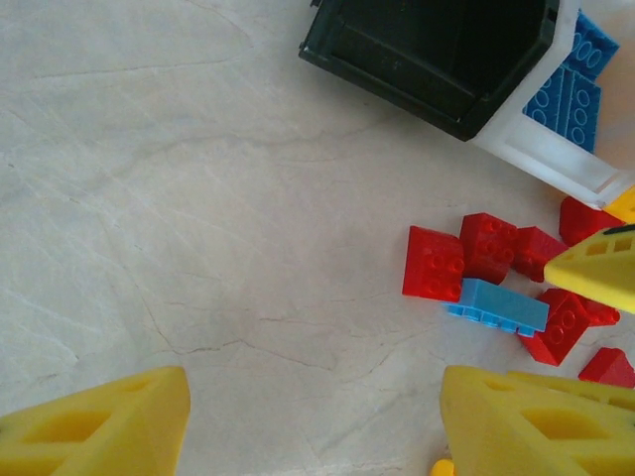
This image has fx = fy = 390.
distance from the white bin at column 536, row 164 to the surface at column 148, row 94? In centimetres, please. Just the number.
24.4
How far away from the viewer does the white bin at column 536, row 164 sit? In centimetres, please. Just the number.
25.5
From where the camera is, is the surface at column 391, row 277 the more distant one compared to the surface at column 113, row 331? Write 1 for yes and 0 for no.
1
